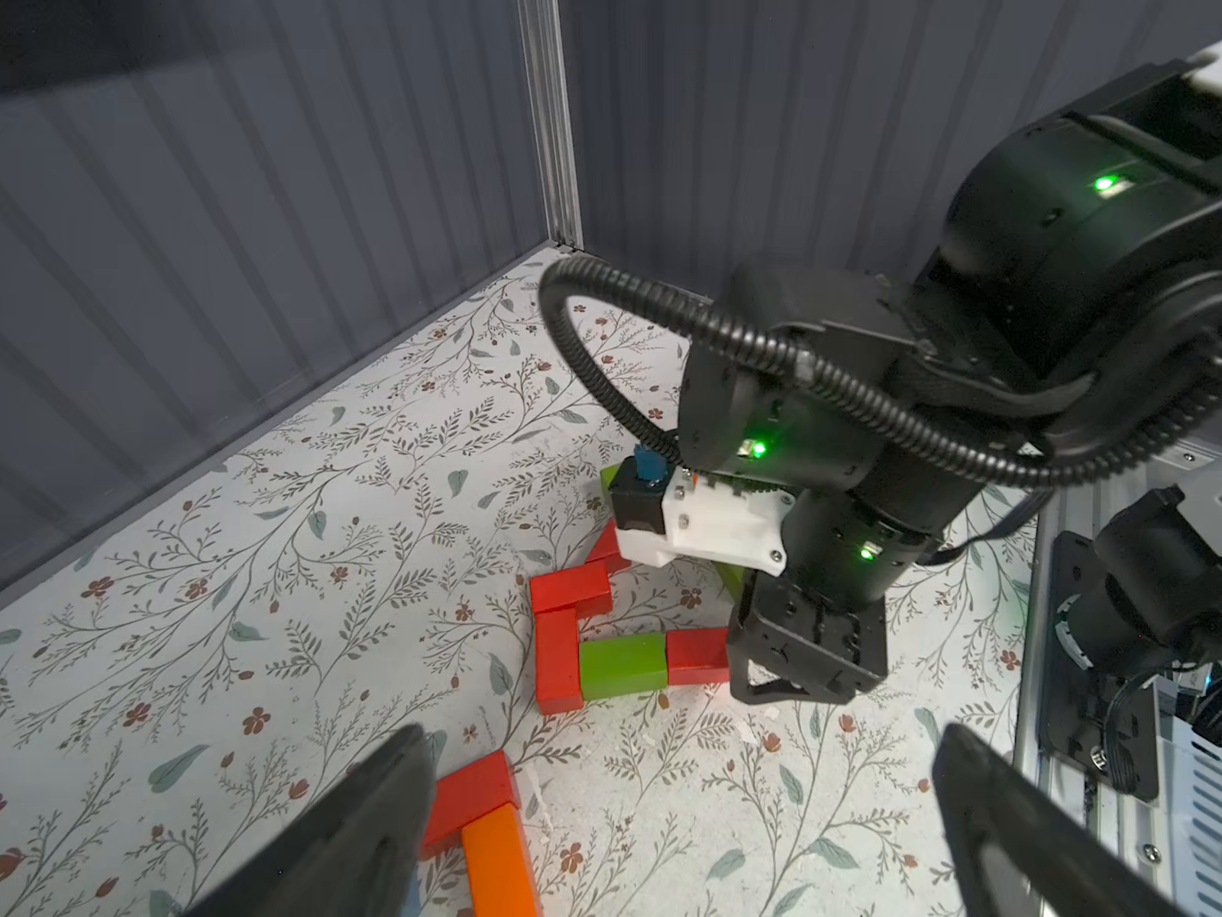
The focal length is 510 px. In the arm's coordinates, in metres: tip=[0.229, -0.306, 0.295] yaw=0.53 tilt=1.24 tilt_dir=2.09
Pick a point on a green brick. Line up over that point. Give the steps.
Green brick: at (622, 666)
Where the gripper would land: (664, 914)
Offset right in the picture ≈ -0.032 m
Offset up in the picture ≈ 0.123 m
Picture right, in the arm's axes = (cos(yaw), sin(yaw)) = (cos(0.53), sin(0.53)) = (0.863, 0.506)
Picture up, in the arm's axes = (-sin(yaw), cos(yaw)) = (-0.506, 0.863)
Move = offset right * picture right + offset up * picture up = -0.032 * (0.863, 0.506) + 0.123 * (-0.506, 0.863) = (-0.090, 0.090) m
New position = tip + move = (0.229, -0.306) + (-0.090, 0.090) = (0.139, -0.216) m
Distance to move = sqrt((-0.090)^2 + 0.090^2) = 0.127 m
Already lined up (within 0.02 m)? 0.127 >= 0.02, so no
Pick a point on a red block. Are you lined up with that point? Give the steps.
Red block: at (693, 647)
Where the gripper would land: (664, 914)
Offset right in the picture ≈ 0.018 m
Offset up in the picture ≈ 0.137 m
Picture right, in the arm's axes = (cos(yaw), sin(yaw)) = (cos(0.53), sin(0.53)) = (0.863, 0.506)
Picture up, in the arm's axes = (-sin(yaw), cos(yaw)) = (-0.506, 0.863)
Move = offset right * picture right + offset up * picture up = 0.018 * (0.863, 0.506) + 0.137 * (-0.506, 0.863) = (-0.054, 0.127) m
New position = tip + move = (0.229, -0.306) + (-0.054, 0.127) = (0.175, -0.179) m
Distance to move = sqrt((-0.054)^2 + 0.127^2) = 0.138 m
Lined up (within 0.02 m)? 0.138 >= 0.02, so no
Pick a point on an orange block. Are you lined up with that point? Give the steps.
Orange block: at (499, 867)
Where the gripper would land: (664, 914)
Offset right in the picture ≈ -0.091 m
Offset up in the picture ≈ 0.016 m
Picture right, in the arm's axes = (cos(yaw), sin(yaw)) = (cos(0.53), sin(0.53)) = (0.863, 0.506)
Picture up, in the arm's axes = (-sin(yaw), cos(yaw)) = (-0.506, 0.863)
Move = offset right * picture right + offset up * picture up = -0.091 * (0.863, 0.506) + 0.016 * (-0.506, 0.863) = (-0.087, -0.032) m
New position = tip + move = (0.229, -0.306) + (-0.087, -0.032) = (0.142, -0.338) m
Distance to move = sqrt((-0.087)^2 + (-0.032)^2) = 0.093 m
Lined up (within 0.02 m)? 0.093 >= 0.02, so no
